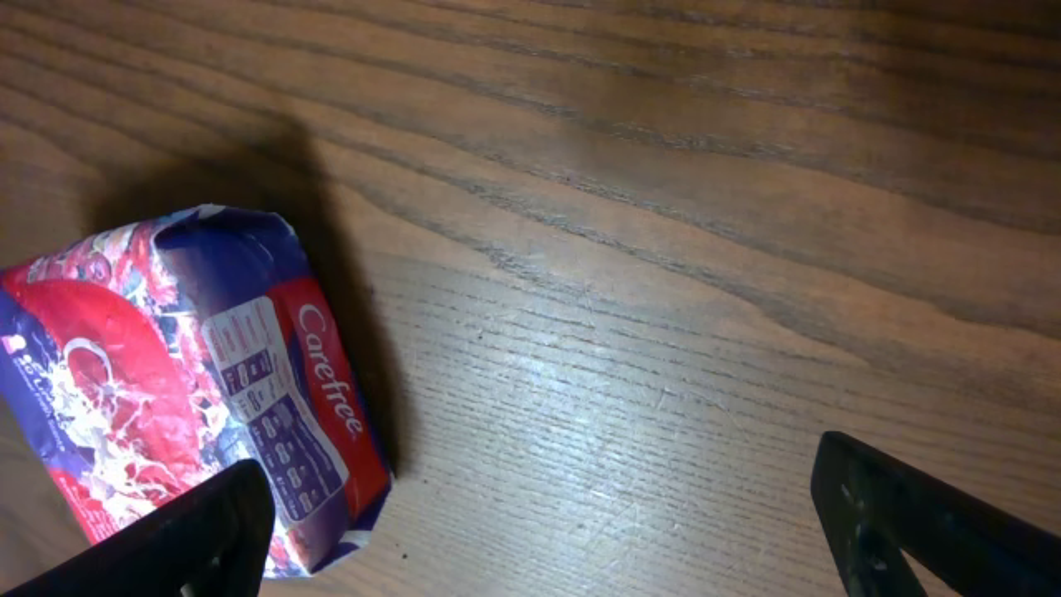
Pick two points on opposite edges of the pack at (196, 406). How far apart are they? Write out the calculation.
True size ~ 12.1 cm
Edge pixels: (44, 463), (344, 352)
Apparent size = sqrt((344 - 44)**2 + (463 - 352)**2) = 320 px
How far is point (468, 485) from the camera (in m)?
0.216
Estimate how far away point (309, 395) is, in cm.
19.1
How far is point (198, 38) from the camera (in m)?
0.186
